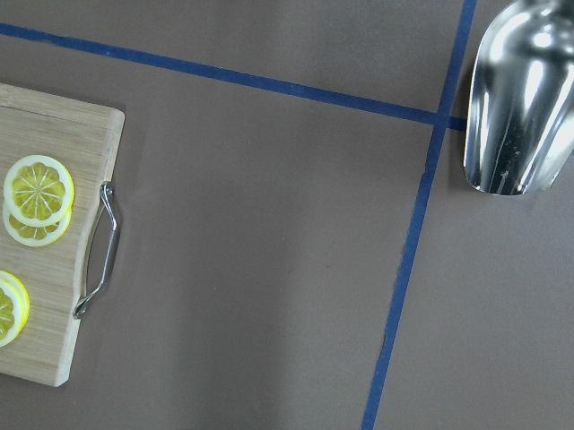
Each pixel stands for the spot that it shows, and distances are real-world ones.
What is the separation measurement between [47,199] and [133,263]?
8.7 cm

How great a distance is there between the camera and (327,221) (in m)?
0.350

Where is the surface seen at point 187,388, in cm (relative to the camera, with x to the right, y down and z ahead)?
(-8.7, 15.1, 35.8)

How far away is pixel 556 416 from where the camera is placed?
0.341 m

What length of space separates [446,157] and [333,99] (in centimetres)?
10.5

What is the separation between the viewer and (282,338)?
35.3 cm

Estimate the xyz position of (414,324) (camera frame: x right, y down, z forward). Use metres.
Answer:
(0.106, 0.093, 0.347)

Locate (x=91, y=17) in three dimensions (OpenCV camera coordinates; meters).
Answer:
(-0.171, -0.171, 0.359)

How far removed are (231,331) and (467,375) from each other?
20.1 cm

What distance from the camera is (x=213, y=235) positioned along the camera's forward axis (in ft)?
1.166

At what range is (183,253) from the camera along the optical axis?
14.06 inches

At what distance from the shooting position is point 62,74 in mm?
361

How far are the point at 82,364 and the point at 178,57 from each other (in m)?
0.280

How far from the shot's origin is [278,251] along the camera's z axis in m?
0.353

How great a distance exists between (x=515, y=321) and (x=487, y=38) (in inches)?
8.94

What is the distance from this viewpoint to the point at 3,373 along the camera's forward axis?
0.355m

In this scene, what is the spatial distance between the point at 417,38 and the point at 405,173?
11.3 cm

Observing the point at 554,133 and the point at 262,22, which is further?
the point at 262,22

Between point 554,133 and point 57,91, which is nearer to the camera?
point 554,133

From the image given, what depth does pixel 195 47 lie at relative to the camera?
35.4cm

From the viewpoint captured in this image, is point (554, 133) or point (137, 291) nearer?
point (554, 133)
